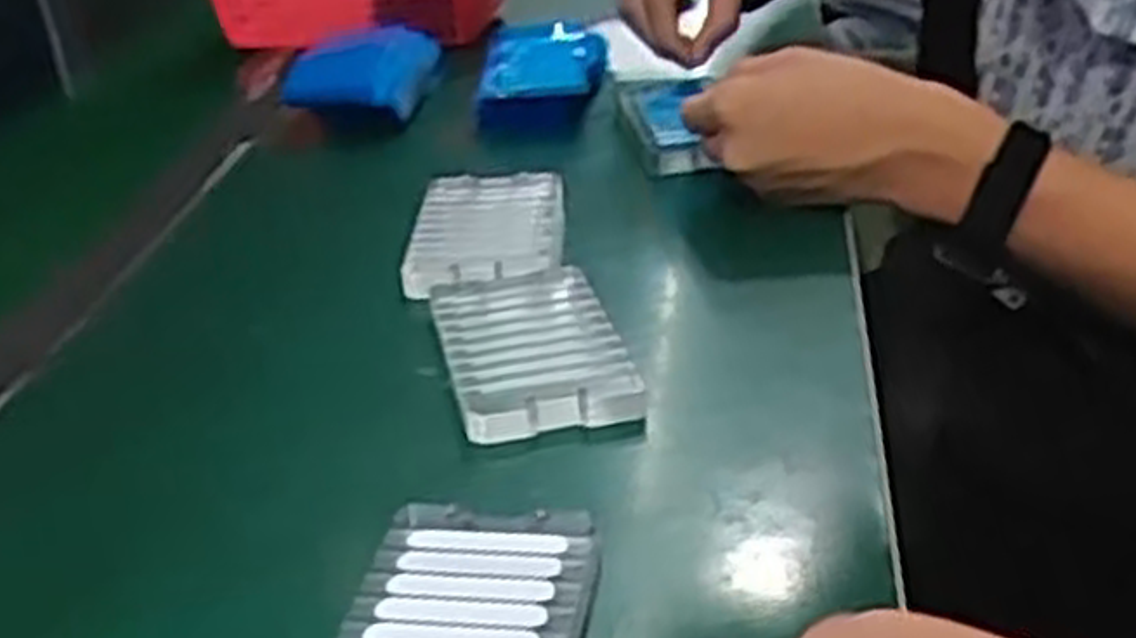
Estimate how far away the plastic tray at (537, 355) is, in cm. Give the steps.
Opposite edges: (447, 376), (625, 344)
Real size ≈ 7.4 cm
Size in pixels = √((625 − 447)² + (376 − 344)²) = 181 px
Focal length ≈ 1320 px
Depth = focal length × real size ÷ size in pixels = 1320 × 7.4 ÷ 181 = 54.0 cm
